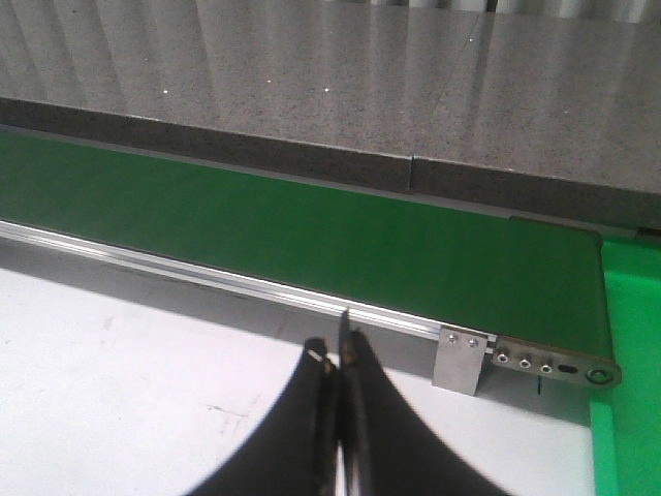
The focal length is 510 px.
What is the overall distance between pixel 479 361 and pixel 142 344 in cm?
28.8

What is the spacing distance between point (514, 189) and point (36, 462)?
1.539ft

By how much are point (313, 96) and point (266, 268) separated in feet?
1.035

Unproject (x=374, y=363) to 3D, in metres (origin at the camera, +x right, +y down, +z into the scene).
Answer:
(0.009, 0.024, 0.098)

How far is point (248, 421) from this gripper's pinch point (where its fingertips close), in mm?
305

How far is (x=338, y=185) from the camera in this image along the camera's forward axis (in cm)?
57.2

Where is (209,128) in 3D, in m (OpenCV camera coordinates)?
(-0.136, -0.123, 0.587)

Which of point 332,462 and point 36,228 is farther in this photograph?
point 36,228

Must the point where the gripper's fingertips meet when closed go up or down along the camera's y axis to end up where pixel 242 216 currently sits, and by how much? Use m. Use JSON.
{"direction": "up", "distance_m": 0.051}

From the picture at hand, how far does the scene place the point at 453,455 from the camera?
0.070 metres

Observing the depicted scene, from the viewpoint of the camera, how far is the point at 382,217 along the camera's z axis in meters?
0.479

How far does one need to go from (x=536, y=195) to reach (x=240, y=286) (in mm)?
302

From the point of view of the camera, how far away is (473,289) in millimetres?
403

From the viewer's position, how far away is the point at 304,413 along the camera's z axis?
0.081 m

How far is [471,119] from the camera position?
1.969 feet

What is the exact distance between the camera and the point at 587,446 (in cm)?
37.3

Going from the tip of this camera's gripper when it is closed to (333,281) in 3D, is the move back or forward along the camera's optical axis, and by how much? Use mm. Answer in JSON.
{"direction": "forward", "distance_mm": 296}

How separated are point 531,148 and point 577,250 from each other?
14.4 centimetres

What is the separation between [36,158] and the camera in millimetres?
577

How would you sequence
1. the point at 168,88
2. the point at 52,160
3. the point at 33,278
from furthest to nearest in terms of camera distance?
the point at 168,88
the point at 52,160
the point at 33,278

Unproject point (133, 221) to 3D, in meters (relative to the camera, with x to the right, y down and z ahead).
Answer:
(-0.182, -0.014, 0.481)

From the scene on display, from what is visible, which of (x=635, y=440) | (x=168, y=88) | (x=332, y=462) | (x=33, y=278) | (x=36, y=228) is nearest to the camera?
(x=332, y=462)

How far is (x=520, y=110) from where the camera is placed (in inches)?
24.38

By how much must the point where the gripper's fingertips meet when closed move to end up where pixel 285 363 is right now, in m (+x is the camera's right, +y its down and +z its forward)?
(-0.039, 0.077, 0.321)

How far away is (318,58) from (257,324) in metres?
0.477

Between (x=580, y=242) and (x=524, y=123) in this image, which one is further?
(x=524, y=123)

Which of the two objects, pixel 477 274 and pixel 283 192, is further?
pixel 283 192
